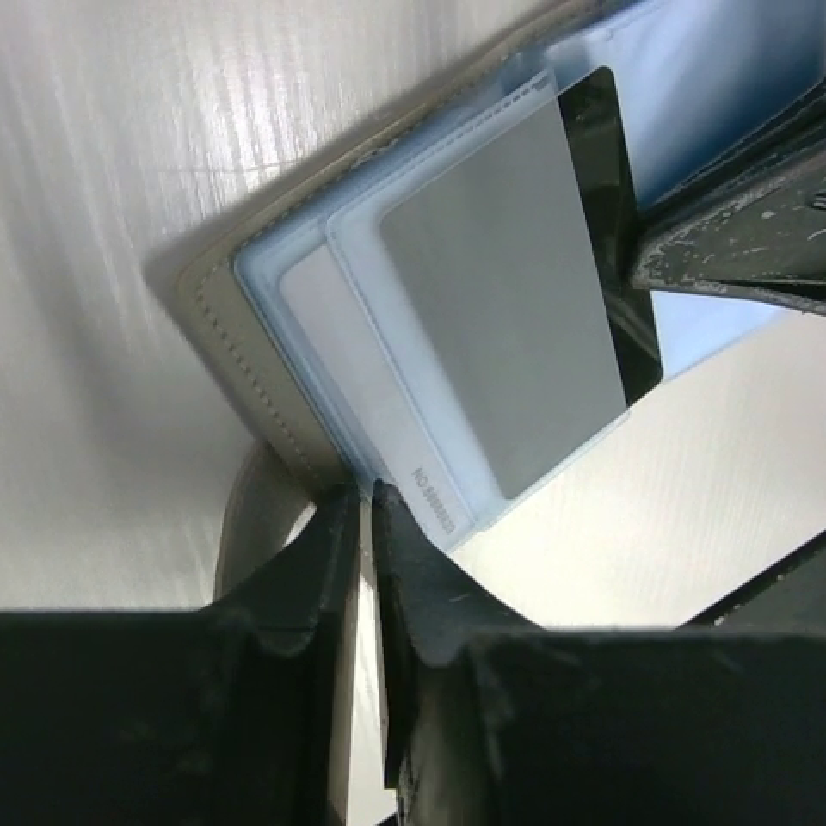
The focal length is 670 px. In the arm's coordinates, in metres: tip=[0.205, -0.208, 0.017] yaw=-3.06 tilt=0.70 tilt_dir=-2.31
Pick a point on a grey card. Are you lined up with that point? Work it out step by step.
Grey card: at (486, 245)
Where the gripper would land if lowered straight down: (346, 485)
Gap right in the picture ≈ 0.023 m
Gap up in the picture ≈ 0.054 m
Picture right, in the arm's axes = (cos(yaw), sin(yaw)) = (cos(-3.06), sin(-3.06)) = (-0.997, -0.082)
Picture up, in the arm's axes = (-sin(yaw), cos(yaw)) = (0.082, -0.997)
Move = gap right × picture right + gap up × picture up = 0.023 × (-0.997, -0.082) + 0.054 × (0.082, -0.997) = (-0.019, -0.056) m
Goal = tip + move = (0.205, -0.208) + (-0.019, -0.056) = (0.186, -0.264) m
Length of the move = √((-0.019)² + (-0.056)²) = 0.059 m
Lined up (within 0.02 m)? 0.059 ≥ 0.02, so no
